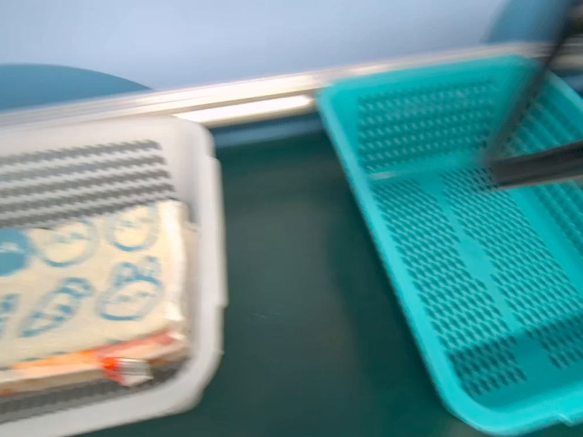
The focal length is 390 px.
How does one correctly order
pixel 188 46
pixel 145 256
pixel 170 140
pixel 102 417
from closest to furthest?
pixel 102 417
pixel 145 256
pixel 170 140
pixel 188 46

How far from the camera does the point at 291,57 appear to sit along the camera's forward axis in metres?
0.488

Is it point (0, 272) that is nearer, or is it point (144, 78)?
point (0, 272)

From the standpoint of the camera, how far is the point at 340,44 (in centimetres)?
48.4

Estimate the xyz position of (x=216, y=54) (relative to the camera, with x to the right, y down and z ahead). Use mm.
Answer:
(-79, -171, 476)

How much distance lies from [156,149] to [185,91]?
114mm

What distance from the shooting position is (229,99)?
478 millimetres

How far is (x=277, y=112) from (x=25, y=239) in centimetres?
27.7

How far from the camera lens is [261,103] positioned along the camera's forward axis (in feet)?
1.595

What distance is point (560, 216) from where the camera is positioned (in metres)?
0.384

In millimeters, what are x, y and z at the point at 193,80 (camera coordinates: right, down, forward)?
(-108, -147, 492)

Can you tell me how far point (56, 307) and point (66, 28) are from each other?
10.41 inches

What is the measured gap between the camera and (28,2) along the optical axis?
42.1cm

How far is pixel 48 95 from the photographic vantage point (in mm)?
482

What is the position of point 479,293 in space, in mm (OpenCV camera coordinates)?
(182, 68, 347)

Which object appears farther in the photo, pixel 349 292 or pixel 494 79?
pixel 494 79

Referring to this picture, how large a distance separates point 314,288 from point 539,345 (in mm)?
212

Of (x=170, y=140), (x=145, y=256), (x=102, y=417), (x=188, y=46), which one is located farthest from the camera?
(x=188, y=46)

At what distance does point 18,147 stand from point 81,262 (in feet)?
0.384

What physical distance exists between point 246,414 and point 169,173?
0.734 feet

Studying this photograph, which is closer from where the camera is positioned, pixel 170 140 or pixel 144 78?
pixel 170 140

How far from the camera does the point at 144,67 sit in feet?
1.556

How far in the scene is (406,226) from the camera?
40.3 centimetres
